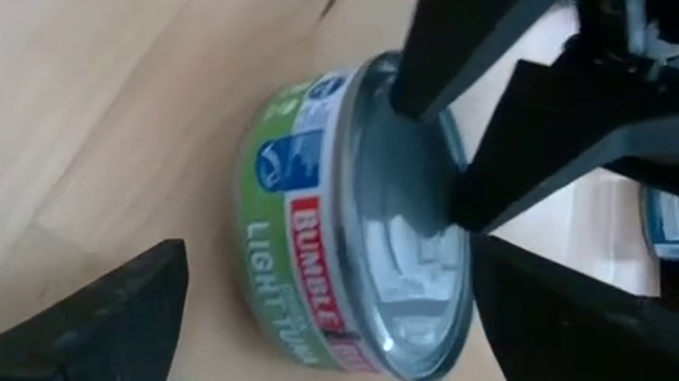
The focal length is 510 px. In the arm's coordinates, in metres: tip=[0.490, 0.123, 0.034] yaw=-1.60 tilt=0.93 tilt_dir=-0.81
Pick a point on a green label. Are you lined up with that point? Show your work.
Green label: at (279, 307)
Going straight down, the gripper lands at: (316, 269)
Offset right in the image ~ 0.003 m
Offset up in the image ~ -0.008 m
Image right, in the arm's axes = (cos(yaw), sin(yaw)) = (cos(-1.60), sin(-1.60)) = (-0.029, -1.000)
Image up, in the arm's axes = (-sin(yaw), cos(yaw)) = (1.000, -0.029)
Move = offset right * image right + offset up * image up = 0.003 * (-0.029, -1.000) + (-0.008) * (1.000, -0.029) = (-0.008, -0.003) m
New position = tip + move = (0.490, 0.123) + (-0.008, -0.003) = (0.482, 0.120) m
Length of the move = sqrt((-0.008)**2 + (-0.003)**2) = 0.009 m
Lined up (within 0.02 m)? 0.009 < 0.02, so yes
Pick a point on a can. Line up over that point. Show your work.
Can: at (358, 293)
Going straight down, the gripper lands at: (316, 269)
Offset right in the image ~ 0.006 m
Offset up in the image ~ -0.005 m
Image right, in the arm's axes = (cos(yaw), sin(yaw)) = (cos(-1.60), sin(-1.60)) = (-0.029, -1.000)
Image up, in the arm's axes = (-sin(yaw), cos(yaw)) = (1.000, -0.029)
Move = offset right * image right + offset up * image up = 0.006 * (-0.029, -1.000) + (-0.005) * (1.000, -0.029) = (-0.005, -0.006) m
New position = tip + move = (0.490, 0.123) + (-0.005, -0.006) = (0.485, 0.117) m
Length of the move = sqrt((-0.005)**2 + (-0.006)**2) = 0.008 m
Lined up already (within 0.02 m)? 0.008 < 0.02, so yes
